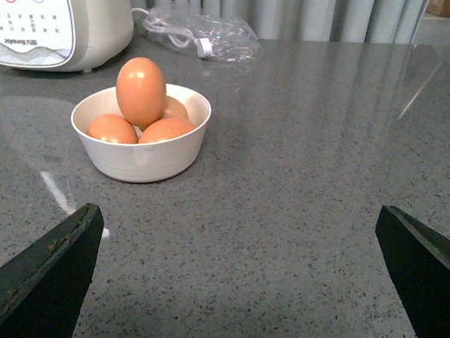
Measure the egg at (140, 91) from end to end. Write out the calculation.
Actual size ~ 5.9 cm
Opposite edges: (140, 57), (140, 126)
Size in pixels = 126 - 57 = 69 px
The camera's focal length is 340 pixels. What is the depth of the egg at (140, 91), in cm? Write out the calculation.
Depth = focal length * actual size / size in pixels = 340 * 5.9 / 69 = 29.1 cm
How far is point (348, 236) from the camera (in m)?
0.236
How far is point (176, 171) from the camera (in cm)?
28.4
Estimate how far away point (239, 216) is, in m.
0.251
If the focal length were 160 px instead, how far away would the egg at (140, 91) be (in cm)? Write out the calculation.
Depth = focal length * actual size / size in pixels = 160 * 5.9 / 69 = 13.7 cm
